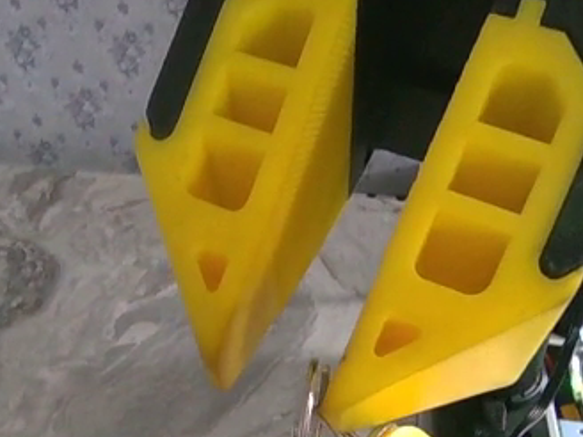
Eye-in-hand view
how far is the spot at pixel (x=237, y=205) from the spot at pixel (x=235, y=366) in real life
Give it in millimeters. I'd say 27 millimeters.
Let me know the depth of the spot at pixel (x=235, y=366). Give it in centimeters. Roughly 10.9 centimeters.
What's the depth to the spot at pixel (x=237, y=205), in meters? It's about 0.116 meters away.
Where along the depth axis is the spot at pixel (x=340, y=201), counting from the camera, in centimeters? It's roughly 14.9 centimeters from the lens.
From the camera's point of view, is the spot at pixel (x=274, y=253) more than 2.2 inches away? yes
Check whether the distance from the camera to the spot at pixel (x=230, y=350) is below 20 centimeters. yes
